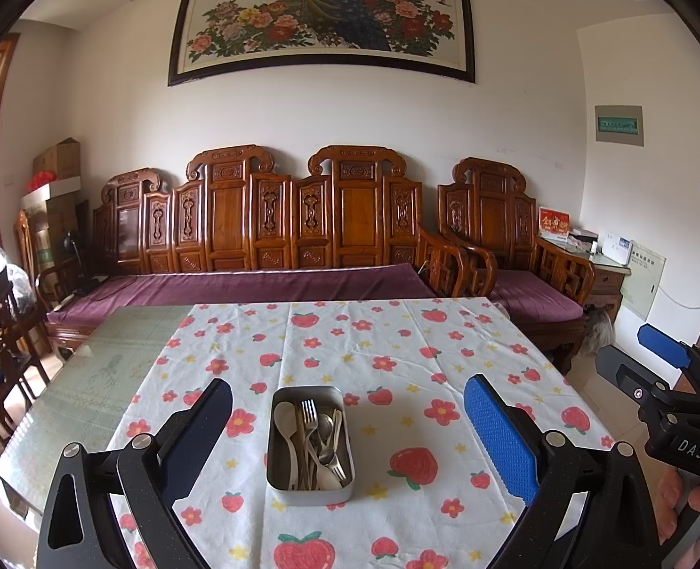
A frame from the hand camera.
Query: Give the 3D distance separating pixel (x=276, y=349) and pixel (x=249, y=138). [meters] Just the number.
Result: 1.241
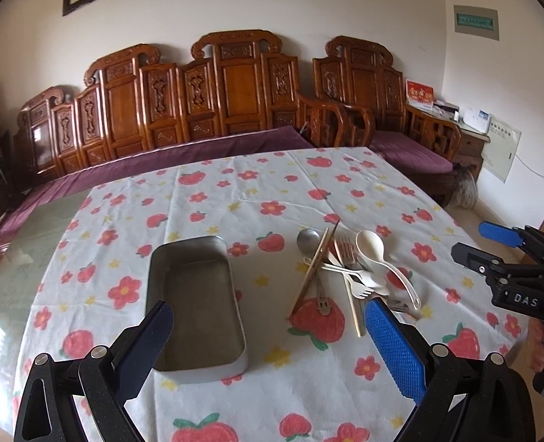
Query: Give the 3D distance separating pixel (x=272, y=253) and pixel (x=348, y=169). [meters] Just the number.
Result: 0.410
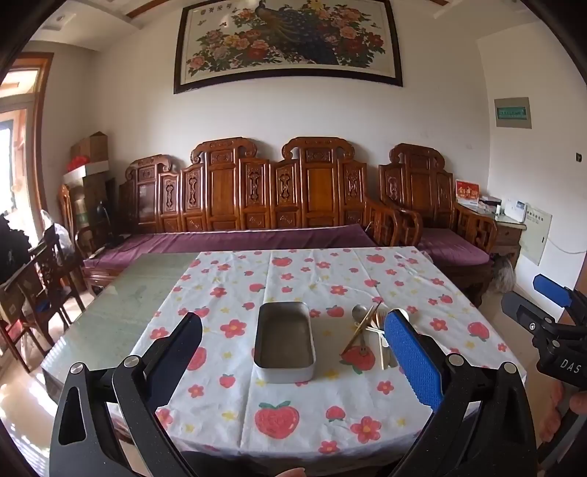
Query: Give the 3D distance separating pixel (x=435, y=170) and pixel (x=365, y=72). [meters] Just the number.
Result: 0.950
